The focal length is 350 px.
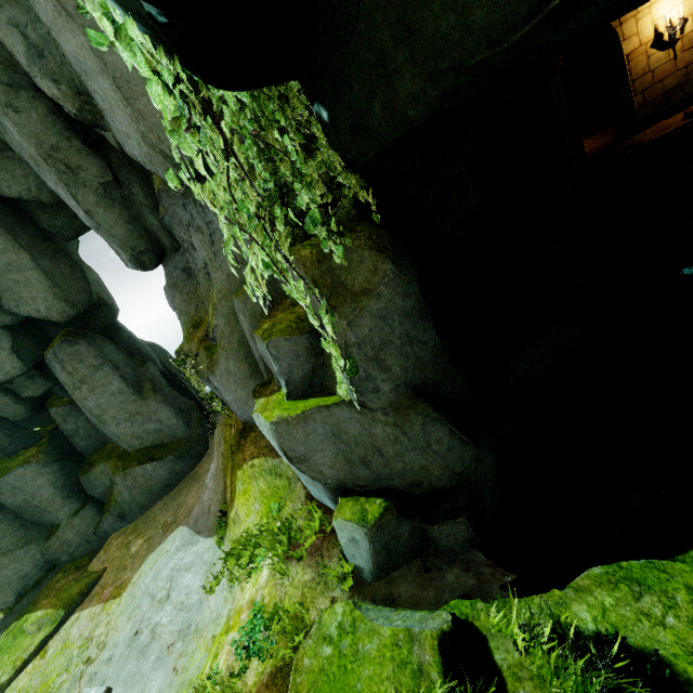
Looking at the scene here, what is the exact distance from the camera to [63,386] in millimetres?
13938

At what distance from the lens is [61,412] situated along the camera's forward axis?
45.4 feet

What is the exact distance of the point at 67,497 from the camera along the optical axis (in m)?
13.1

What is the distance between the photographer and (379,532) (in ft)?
16.3

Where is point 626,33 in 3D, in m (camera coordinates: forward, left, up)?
(9.65, -7.79, 8.73)

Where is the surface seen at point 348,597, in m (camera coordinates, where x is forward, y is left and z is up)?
(5.19, -0.02, -3.76)

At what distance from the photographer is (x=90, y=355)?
42.7ft

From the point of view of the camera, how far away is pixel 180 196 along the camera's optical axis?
7.48 m

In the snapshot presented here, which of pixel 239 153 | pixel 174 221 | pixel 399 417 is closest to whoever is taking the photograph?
pixel 239 153

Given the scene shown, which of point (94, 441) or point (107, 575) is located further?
point (94, 441)

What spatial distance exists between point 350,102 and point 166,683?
32.7 ft

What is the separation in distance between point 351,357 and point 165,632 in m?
8.76

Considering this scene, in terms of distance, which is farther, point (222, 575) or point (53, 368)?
point (53, 368)

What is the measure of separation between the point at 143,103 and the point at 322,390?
5.75m

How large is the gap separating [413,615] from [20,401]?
16.7 m

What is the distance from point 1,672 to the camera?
30.8ft

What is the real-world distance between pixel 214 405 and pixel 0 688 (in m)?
9.20

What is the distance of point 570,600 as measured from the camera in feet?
13.5

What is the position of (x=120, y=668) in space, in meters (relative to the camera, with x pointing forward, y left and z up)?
(7.63, 4.97, -7.10)

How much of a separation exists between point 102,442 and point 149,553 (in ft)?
19.8

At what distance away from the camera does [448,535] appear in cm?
517

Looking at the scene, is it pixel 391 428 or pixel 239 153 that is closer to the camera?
pixel 239 153

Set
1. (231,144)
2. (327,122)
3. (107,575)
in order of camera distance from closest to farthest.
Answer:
(231,144), (327,122), (107,575)
